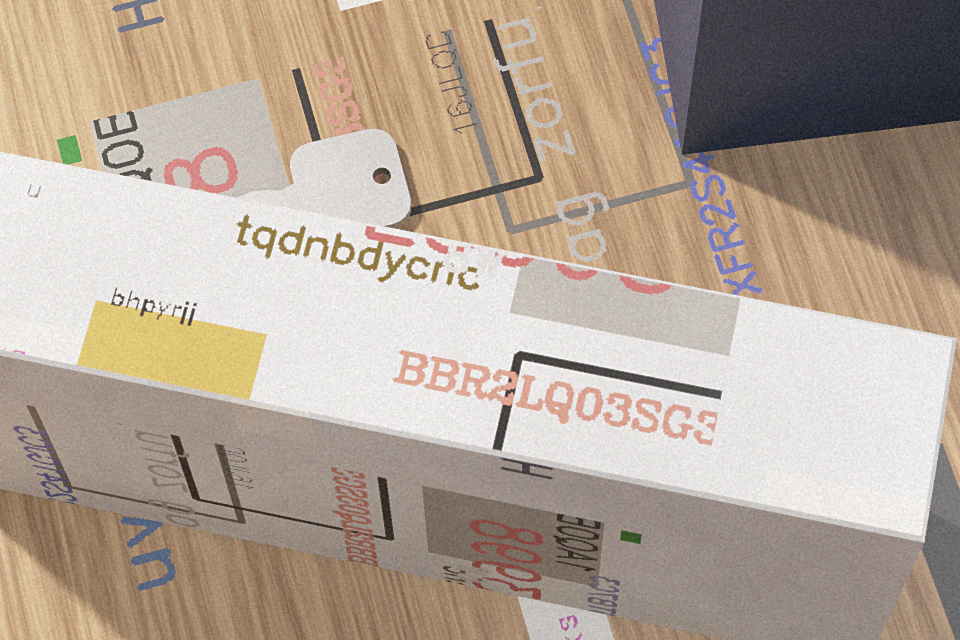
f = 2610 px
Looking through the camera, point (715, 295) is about 0.464 m away.
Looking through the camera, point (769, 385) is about 0.458 m away.
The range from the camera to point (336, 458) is 0.474 m.
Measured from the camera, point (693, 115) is 0.550 m away.
